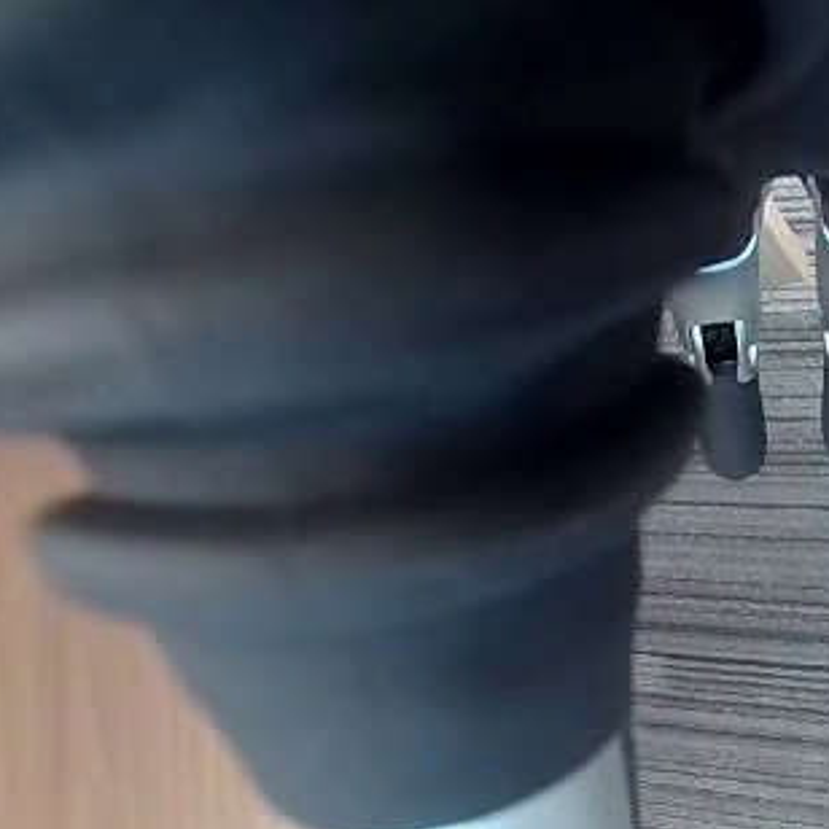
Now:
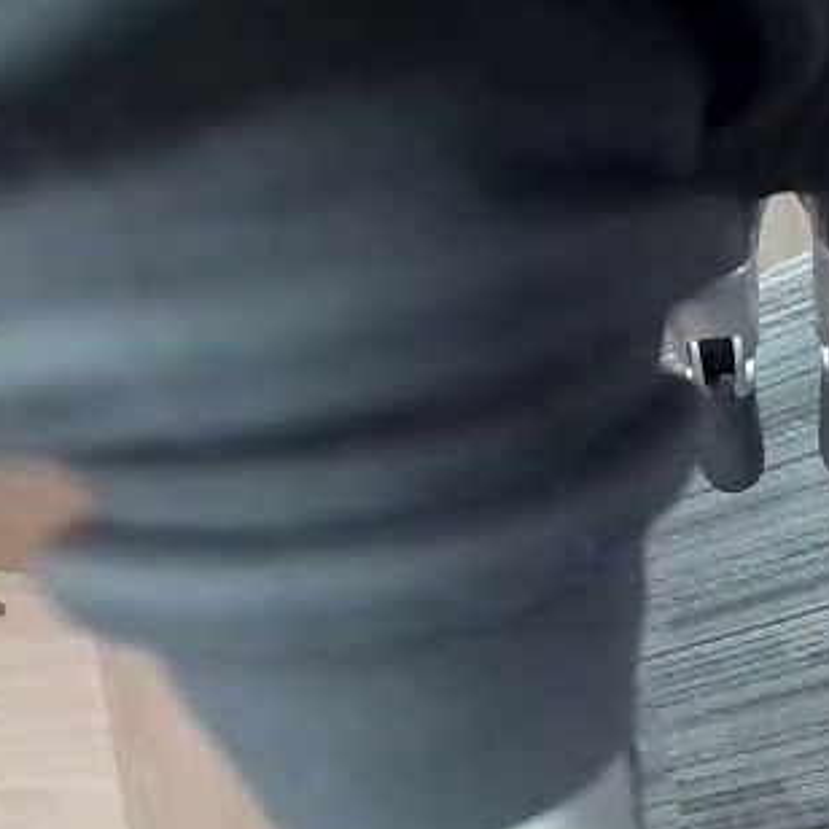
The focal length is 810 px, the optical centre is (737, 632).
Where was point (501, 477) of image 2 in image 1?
on the gripper
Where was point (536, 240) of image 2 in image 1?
on the gripper
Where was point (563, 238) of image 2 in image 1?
on the gripper
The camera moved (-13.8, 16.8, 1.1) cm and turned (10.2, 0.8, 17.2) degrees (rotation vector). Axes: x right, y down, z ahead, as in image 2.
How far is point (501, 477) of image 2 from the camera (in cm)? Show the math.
Match in image 1: it moves with the camera, so can't triangulate
Depth by eye ≈ 5.2 cm
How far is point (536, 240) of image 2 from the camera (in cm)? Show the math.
Match in image 1: it moves with the camera, so can't triangulate
Depth by eye ≈ 4.7 cm
